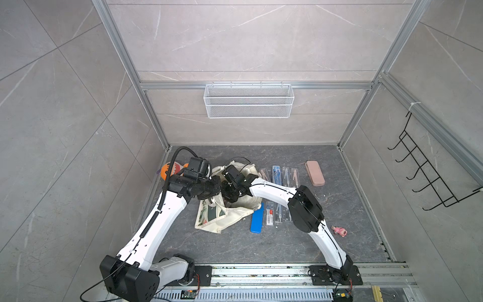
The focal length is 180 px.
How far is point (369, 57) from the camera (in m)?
0.854
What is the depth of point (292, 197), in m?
0.579
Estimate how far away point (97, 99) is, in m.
0.688
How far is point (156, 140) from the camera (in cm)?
117.2
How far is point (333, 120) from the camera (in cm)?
112.2
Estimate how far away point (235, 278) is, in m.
0.750
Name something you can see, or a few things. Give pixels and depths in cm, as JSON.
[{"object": "aluminium base rail", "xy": [374, 276], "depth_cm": 76.4}, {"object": "white wire mesh basket", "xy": [217, 105], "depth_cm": 100.8}, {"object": "black wire hook rack", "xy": [405, 139], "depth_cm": 78.2}, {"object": "pink glasses case", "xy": [317, 178], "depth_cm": 104.4}]
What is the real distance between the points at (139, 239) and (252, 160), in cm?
81.0
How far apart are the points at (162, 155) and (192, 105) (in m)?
0.437
